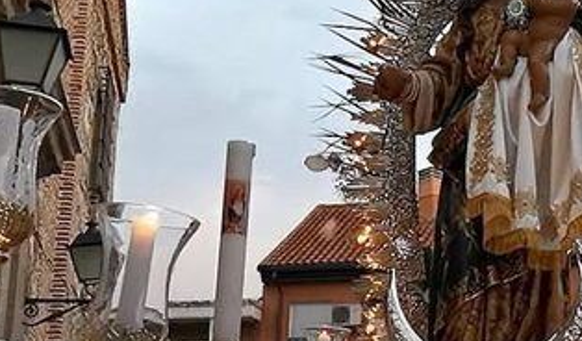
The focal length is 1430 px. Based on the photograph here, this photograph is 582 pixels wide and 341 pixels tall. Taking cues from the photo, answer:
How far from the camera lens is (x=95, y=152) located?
17.0 meters

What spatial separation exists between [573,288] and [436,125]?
839mm

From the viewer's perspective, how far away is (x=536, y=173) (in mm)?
4855

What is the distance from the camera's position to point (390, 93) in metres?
5.16

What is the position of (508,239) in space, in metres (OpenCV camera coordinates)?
(0.73, 0.23, 4.79)

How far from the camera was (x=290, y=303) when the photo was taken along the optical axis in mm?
23849

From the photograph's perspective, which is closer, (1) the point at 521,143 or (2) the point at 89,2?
(1) the point at 521,143

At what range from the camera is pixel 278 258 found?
79.0 ft

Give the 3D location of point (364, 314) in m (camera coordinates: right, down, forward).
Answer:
(0.27, 0.53, 5.26)

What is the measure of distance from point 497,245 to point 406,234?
62cm

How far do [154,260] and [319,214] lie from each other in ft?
68.1

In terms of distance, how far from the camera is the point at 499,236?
189 inches

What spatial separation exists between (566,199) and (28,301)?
6014 millimetres

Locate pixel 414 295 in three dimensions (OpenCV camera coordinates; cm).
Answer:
(45, 46, 522)

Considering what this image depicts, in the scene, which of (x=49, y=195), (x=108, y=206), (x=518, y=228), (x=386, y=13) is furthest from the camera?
(x=49, y=195)

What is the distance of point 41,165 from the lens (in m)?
9.60

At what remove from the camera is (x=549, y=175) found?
4.86m

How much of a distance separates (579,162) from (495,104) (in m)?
0.41

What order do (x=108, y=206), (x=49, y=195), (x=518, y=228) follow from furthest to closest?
(x=49, y=195) > (x=518, y=228) > (x=108, y=206)

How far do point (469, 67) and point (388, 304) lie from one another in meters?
1.02

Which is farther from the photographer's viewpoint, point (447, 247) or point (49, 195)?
point (49, 195)

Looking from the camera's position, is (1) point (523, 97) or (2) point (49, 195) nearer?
(1) point (523, 97)

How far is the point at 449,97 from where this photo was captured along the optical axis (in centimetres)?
528
